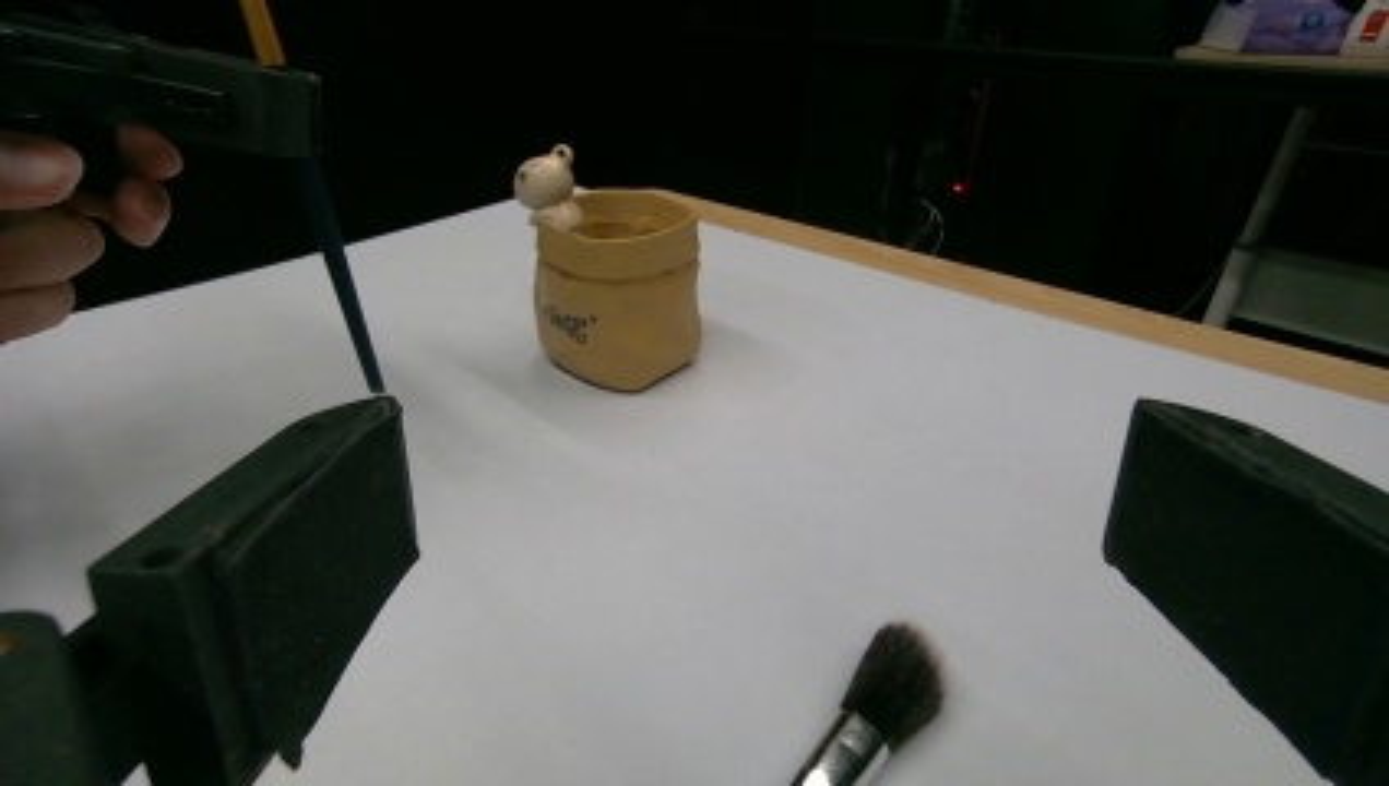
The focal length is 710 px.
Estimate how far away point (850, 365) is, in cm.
35.9
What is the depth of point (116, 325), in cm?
40.4
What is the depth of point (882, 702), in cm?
18.1
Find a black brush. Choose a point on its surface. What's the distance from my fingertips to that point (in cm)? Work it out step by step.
Where the fingertips would meet: pixel (749, 434), depth ≈ 11.2 cm
Black brush: pixel (869, 702), depth ≈ 18.1 cm
Ahead = object depth − fingertip depth = 18.1 − 11.2 = 6.9 cm
Right of the fingertips ≈ 3.6 cm
Down from the fingertips ≈ 7.3 cm
Straight-line distance = √(ahead² + right² + down²) = √(6.9² + 3.6² + 7.3²) = 10.7 cm
